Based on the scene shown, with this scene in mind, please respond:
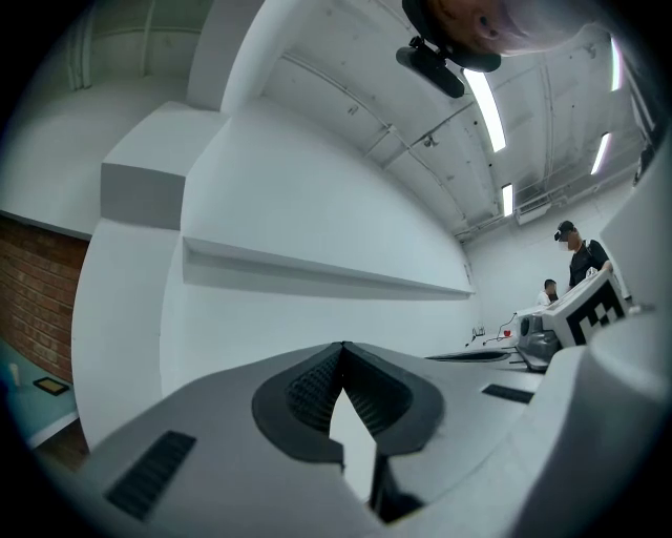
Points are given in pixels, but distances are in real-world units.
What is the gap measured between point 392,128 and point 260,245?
1875 millimetres

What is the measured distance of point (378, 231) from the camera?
1245 millimetres

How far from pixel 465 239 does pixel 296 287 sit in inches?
192.41

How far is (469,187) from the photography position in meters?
2.164

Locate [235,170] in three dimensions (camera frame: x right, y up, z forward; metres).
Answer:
(-0.528, 0.503, 0.671)

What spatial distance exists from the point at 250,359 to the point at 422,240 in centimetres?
203.1

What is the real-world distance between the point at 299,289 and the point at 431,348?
5.161ft

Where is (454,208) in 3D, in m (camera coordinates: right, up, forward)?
(2.345, 1.173, 2.661)

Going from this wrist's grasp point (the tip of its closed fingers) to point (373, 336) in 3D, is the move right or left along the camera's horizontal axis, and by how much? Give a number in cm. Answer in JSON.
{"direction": "right", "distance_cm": 24.7}

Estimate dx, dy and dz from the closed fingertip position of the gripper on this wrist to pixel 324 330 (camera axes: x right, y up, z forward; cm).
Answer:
(-7.7, -30.8, 75.5)

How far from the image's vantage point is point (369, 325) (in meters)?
1.068

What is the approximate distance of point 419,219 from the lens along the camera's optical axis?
6.671 feet

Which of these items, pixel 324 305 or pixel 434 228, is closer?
pixel 324 305

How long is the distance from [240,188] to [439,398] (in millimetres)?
914

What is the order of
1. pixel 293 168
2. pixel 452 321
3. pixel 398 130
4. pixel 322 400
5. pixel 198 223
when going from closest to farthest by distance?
1. pixel 322 400
2. pixel 198 223
3. pixel 293 168
4. pixel 398 130
5. pixel 452 321

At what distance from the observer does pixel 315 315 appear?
0.864 meters

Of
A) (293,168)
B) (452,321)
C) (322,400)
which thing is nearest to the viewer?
(322,400)

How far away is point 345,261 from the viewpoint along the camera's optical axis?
3.012ft

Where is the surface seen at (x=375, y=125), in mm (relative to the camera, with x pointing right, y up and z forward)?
(421, 1559, 1381)

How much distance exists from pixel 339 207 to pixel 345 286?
0.542 m

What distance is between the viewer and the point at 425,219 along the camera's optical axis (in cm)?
224.8

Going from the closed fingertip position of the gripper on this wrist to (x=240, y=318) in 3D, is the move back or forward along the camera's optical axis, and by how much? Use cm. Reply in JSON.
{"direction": "forward", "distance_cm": 52.9}

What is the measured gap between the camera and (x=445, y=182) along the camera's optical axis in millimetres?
2119

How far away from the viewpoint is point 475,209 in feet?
8.751

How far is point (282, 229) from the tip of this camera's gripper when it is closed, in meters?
0.723

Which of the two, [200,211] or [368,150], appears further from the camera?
[368,150]
